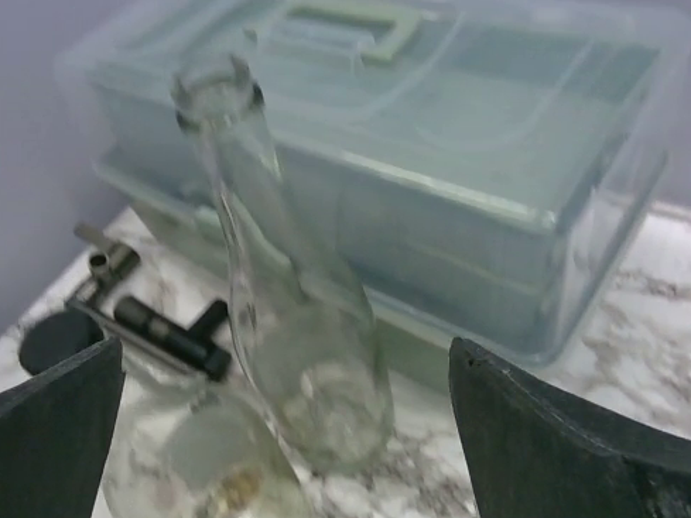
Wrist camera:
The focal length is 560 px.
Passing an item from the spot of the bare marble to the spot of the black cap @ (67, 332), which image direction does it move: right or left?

left

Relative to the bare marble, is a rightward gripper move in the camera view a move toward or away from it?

toward

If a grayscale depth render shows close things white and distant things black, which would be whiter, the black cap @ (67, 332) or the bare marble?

the black cap

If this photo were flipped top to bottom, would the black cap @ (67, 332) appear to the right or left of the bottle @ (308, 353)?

left

